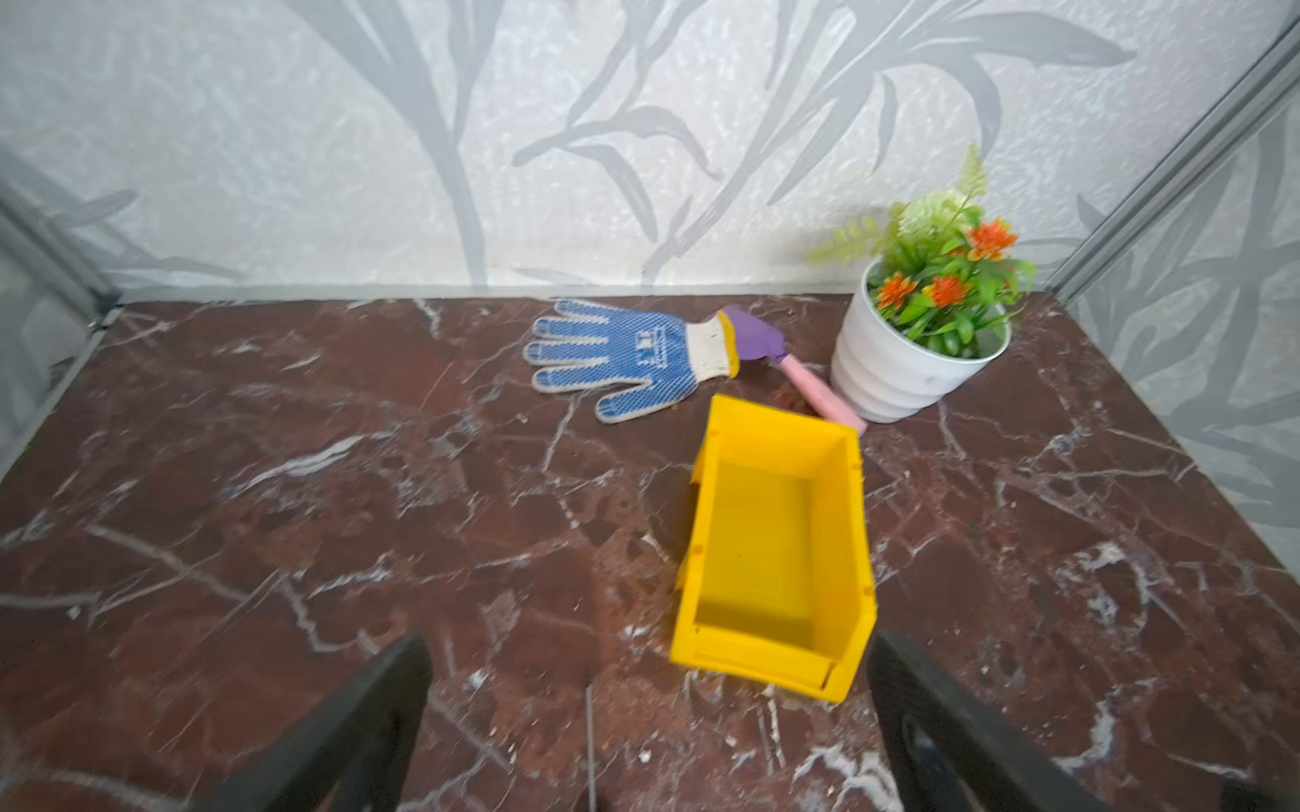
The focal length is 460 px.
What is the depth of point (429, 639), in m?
0.33
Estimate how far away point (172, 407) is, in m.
0.40
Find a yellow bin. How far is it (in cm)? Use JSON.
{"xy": [774, 576], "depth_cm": 37.6}
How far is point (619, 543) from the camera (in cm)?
37.9
